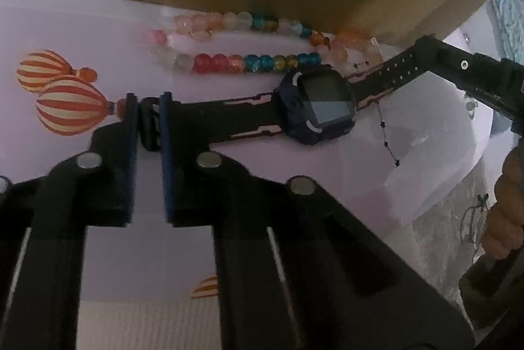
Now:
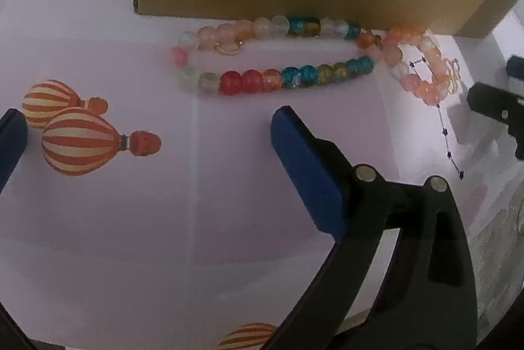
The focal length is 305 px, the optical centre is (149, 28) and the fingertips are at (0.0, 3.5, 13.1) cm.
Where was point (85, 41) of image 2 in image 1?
[75, 17]
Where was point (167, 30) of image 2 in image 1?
[149, 15]
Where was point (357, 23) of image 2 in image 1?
[309, 25]
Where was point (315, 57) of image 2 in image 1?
[273, 48]
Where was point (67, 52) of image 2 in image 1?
[58, 25]
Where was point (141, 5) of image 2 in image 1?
out of view
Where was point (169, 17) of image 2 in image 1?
[151, 3]
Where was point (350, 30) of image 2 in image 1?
[304, 30]
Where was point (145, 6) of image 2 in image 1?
out of view
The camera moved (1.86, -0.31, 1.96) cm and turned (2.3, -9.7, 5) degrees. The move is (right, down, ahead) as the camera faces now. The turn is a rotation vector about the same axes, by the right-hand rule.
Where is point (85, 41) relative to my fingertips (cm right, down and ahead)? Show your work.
In image 1: (75, 17)
Lens distortion: small
With the camera's turn undone = (75, 17) rotated by (-2.3, 9.7, -5) degrees = (128, 33)
Parallax in x = 128 - 85 = 43 px
Pixels from centre = 128 - 149 = -21 px
Depth = (focal length * move right - pixels from centre * move ahead) / parallax = (305 * 1.86 - (-21) * 1.96) / 43 = (567.3 - (-41.16)) / 43 = 608.46 / 43 = 14.2 cm
Right of the camera = (x - centre x) * depth / focal length = (85 - 149) * 14.2 / 305 = -3.0 cm
Down from the camera = (y - centre y) * depth / focal length = (41 - 28) * 14.2 / 305 = 0.6 cm
From the fingertips = (right, down, depth) - fingertips = (-3.0, 0.6, 14.2) - (0.0, 3.5, 13.1) = (-3.0, -2.9, 1.1) cm
If I closed now, would that point be between the fingertips? no
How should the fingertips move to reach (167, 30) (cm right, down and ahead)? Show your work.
In image 1: (149, 15)
Lens distortion: small
With the camera's turn undone = (149, 15) rotated by (-2.3, 9.7, -5) degrees = (200, 25)
Parallax in x = 200 - 167 = 33 px
Pixels from centre = 200 - 149 = 51 px
Depth = (focal length * move right - pixels from centre * move ahead) / parallax = (305 * 1.86 - 51 * 1.96) / 33 = (567.3 - 99.96) / 33 = 467.34 / 33 = 14.2 cm
Right of the camera = (x - centre x) * depth / focal length = (167 - 149) * 14.2 / 305 = 0.8 cm
Down from the camera = (y - centre y) * depth / focal length = (30 - 28) * 14.2 / 305 = 0.1 cm
From the fingertips = (right, down, depth) - fingertips = (0.8, 0.1, 14.2) - (0.0, 3.5, 13.1) = (0.8, -3.4, 1.1) cm
If I closed now, would that point be between the fingertips? no
